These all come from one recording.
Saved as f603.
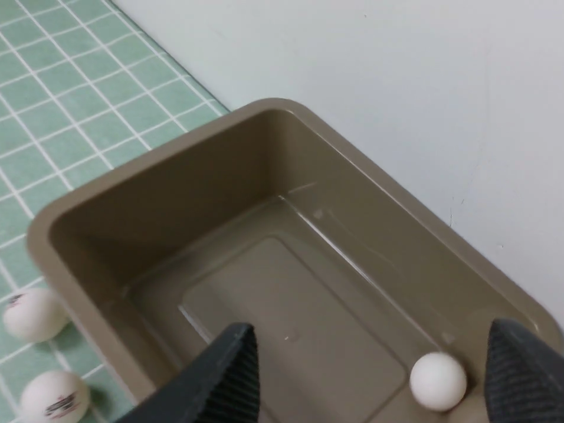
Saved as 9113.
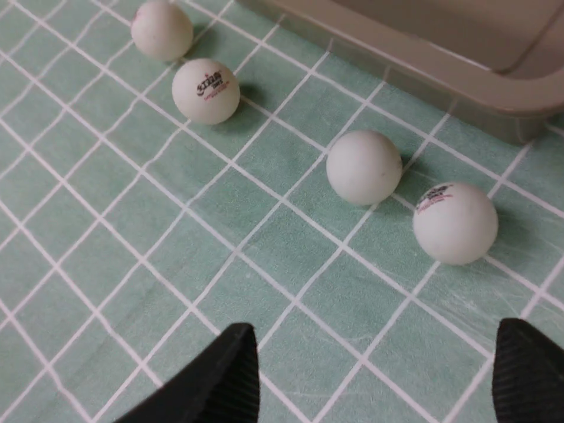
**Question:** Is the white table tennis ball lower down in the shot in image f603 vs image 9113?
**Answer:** yes

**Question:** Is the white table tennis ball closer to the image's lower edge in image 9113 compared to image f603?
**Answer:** no

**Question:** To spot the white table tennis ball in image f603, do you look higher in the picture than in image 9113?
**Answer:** no

